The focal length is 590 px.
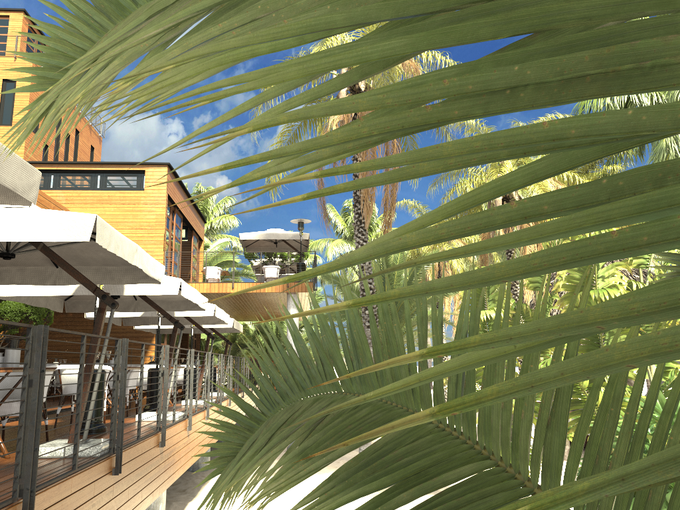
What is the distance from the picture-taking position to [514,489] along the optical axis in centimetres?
76

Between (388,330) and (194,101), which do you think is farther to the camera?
(388,330)

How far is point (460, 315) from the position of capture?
3.37ft

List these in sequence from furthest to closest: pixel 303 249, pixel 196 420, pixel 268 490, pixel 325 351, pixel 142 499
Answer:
pixel 303 249
pixel 196 420
pixel 142 499
pixel 325 351
pixel 268 490

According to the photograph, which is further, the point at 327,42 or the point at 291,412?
the point at 327,42

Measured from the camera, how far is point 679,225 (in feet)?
0.73

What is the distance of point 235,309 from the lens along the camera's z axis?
2370 cm

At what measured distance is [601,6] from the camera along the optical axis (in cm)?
36

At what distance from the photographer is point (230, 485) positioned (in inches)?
48.6

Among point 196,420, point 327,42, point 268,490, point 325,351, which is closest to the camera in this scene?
point 268,490

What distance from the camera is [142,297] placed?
8.83 meters

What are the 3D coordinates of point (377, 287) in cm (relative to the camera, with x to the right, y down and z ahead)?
(8, 9, 120)

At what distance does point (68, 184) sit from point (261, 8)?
65.7 feet

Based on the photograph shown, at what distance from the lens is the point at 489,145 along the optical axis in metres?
0.24

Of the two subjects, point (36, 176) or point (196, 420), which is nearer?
point (36, 176)

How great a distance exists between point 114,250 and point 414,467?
176 inches

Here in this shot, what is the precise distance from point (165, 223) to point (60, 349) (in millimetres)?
4807

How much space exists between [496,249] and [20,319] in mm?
13476

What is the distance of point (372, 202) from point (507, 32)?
14.5 meters

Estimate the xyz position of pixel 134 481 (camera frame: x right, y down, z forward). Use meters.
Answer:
(-1.99, 2.30, 5.69)

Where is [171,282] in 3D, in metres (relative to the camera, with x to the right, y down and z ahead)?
(-2.21, 0.51, 7.73)

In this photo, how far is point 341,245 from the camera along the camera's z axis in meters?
45.5

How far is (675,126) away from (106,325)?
62.1ft
